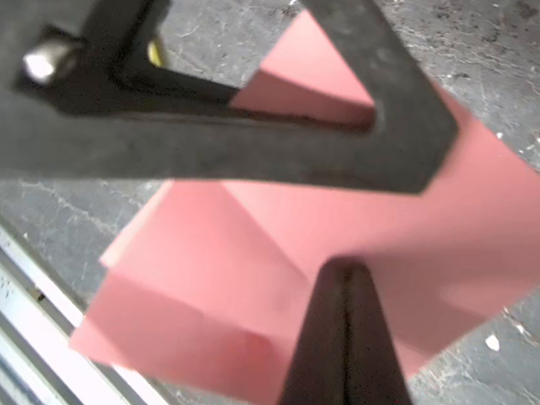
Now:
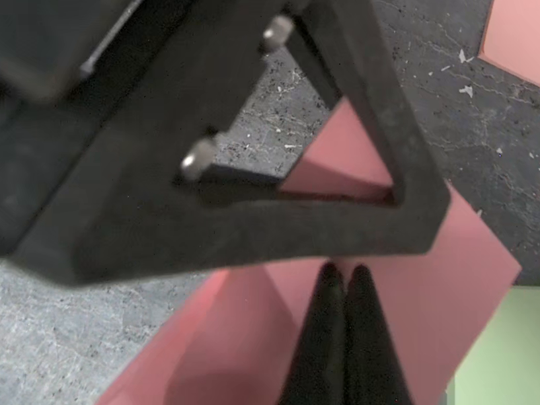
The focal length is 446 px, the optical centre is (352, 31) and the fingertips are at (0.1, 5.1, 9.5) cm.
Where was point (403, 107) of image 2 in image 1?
[365, 10]
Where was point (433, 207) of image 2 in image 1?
[424, 139]
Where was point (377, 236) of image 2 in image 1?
[335, 167]
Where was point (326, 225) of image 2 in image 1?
[257, 147]
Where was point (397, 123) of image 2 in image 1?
[355, 30]
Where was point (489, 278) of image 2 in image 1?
[538, 232]
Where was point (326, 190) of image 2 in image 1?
[285, 108]
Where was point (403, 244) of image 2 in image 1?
[376, 179]
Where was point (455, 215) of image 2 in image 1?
[471, 152]
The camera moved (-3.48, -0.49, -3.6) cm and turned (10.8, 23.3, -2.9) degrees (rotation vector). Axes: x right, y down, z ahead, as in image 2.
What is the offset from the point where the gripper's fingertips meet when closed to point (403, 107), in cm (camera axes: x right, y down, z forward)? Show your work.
Match in image 1: (365, 10)
Lens distortion: small
Corrected for the turn = (365, 10) rotated by (-10.8, -23.3, 2.9) degrees = (173, 93)
Disparity in x = 173 − 403 = -230 px
Pixels from centre = 173 − 352 = -179 px
Depth = (focal length × move right − pixels from centre × move ahead) ÷ disparity = (446 × (-3.48) − (-179) × (-3.6)) ÷ (-230) = (-1552.08 − 644.4) ÷ (-230) = -2196.48 ÷ (-230) = 9.5 cm
Right of the camera = (x − centre x) × depth ÷ focal length = (403 − 352) × 9.5 ÷ 446 = 1.1 cm
Down from the camera = (y − centre y) × depth ÷ focal length = (107 − 31) × 9.5 ÷ 446 = 1.6 cm
From the fingertips = (right, down, depth) − fingertips = (1.1, 1.6, 9.5) − (0.1, 5.1, 9.5) = (1.0, -3.5, 0.0) cm
Between the fingers? no
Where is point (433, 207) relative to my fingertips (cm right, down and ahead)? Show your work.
Match in image 1: (424, 139)
Lens distortion: small
Corrected for the turn = (424, 139) rotated by (-10.8, -23.3, 2.9) degrees = (229, 237)
Disparity in x = 229 − 433 = -204 px
Pixels from centre = 229 − 352 = -123 px
Depth = (focal length × move right − pixels from centre × move ahead) ÷ disparity = (446 × (-3.48) − (-123) × (-3.6)) ÷ (-204) = (-1552.08 − 442.8) ÷ (-204) = -1994.88 ÷ (-204) = 9.8 cm
Right of the camera ≈ 1.8 cm
Down from the camera ≈ 3.6 cm
From the fingertips = (right, down, depth) − fingertips = (1.8, 3.6, 9.8) − (0.1, 5.1, 9.5) = (1.7, -1.5, 0.3) cm
Between the fingers? maybe
